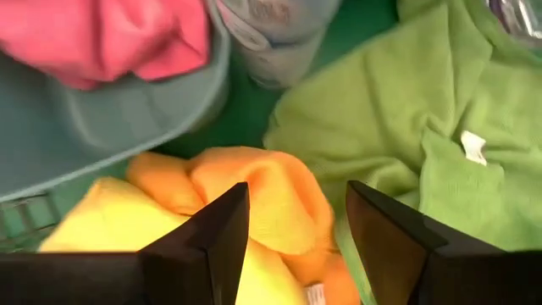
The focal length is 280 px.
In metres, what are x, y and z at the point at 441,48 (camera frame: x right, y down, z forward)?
(0.148, -0.090, 0.234)

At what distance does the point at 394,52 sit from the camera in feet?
0.808

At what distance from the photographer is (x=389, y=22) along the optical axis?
0.248 m

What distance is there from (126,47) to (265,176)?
0.153 meters

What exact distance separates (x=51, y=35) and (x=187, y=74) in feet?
0.324

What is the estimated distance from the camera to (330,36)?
9.81 inches

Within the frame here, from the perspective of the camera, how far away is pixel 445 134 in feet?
0.754

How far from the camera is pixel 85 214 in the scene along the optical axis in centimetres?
19.1

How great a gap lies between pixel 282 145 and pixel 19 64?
0.743ft

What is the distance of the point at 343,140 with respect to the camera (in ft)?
0.816

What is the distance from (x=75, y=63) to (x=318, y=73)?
196 millimetres

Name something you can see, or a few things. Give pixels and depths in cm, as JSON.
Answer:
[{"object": "green towel", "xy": [398, 127], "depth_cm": 24.3}]

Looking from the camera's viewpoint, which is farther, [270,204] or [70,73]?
[70,73]

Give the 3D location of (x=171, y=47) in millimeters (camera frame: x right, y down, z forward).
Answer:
(-83, -91, 233)

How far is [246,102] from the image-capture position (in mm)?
252

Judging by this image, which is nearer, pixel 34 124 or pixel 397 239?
pixel 397 239

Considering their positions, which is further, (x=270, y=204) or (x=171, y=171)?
(x=171, y=171)

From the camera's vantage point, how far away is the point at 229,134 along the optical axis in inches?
9.98
